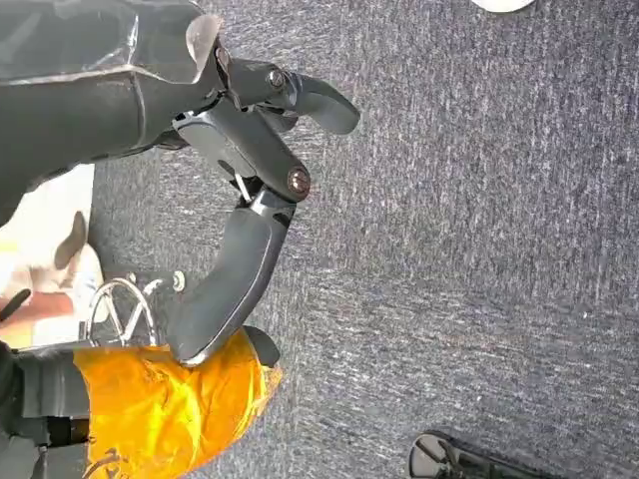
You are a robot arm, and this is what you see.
**does the camera sit more than 30 centimeters from the surface at (638,97)**
yes

**Find the distance between the surface at (468,61) and the camera. Measure in centimetres. Roughly is fine. Answer in a sentence.**
It's roughly 59 centimeters from the lens.

**Estimate the camera's range to the surface at (574,32). Measure in centimetres. Roughly is fine. Tell me briefly.**
Estimated at 53 centimeters.

